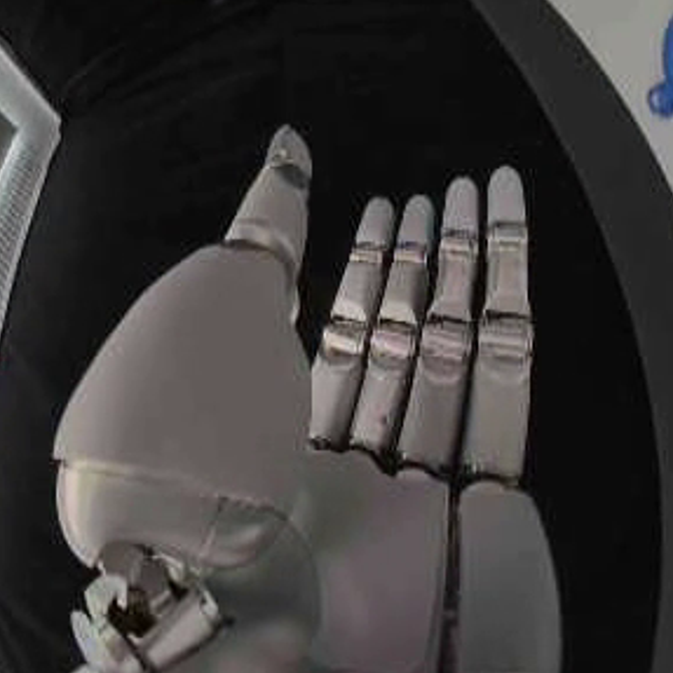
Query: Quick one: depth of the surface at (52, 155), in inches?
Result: 41.4 inches
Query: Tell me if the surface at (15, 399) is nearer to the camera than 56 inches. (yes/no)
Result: yes
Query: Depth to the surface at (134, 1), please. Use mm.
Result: 773 millimeters
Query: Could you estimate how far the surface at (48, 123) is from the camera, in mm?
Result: 1026 millimeters
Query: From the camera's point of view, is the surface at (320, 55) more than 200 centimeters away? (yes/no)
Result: no
